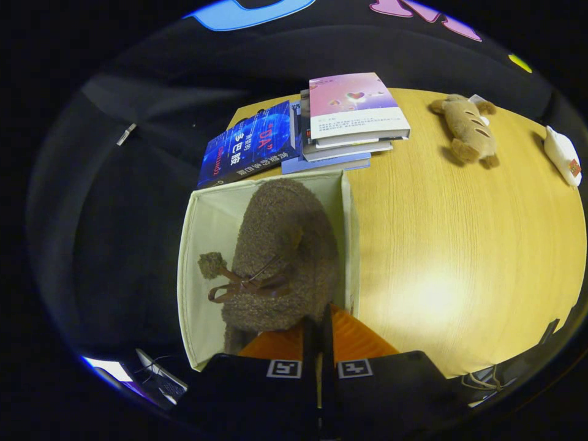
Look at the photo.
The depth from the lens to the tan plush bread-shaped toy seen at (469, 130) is 9 in.
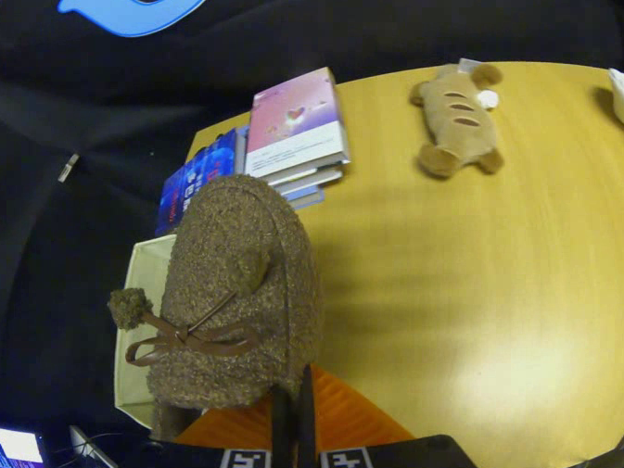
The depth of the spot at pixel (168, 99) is 29 in.
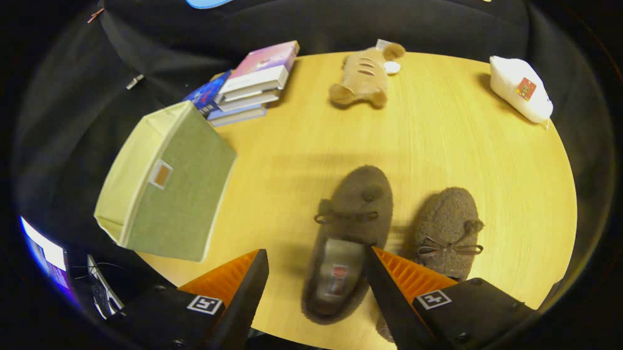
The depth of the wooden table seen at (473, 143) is 11 in.
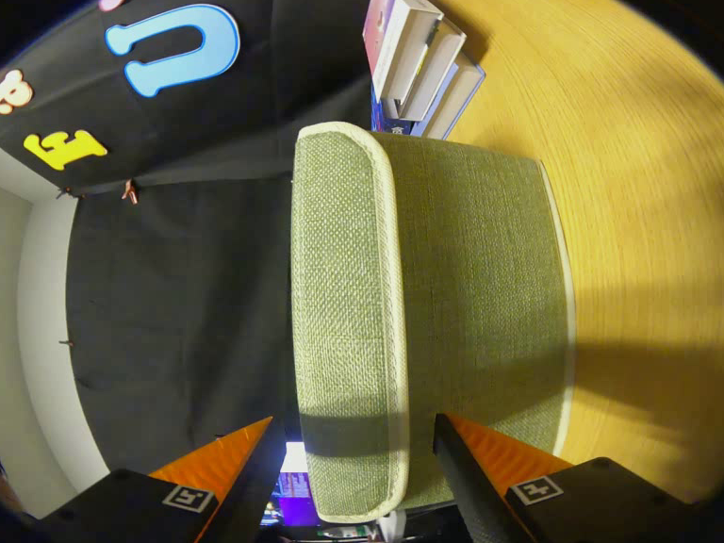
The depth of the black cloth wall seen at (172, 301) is 40 in.
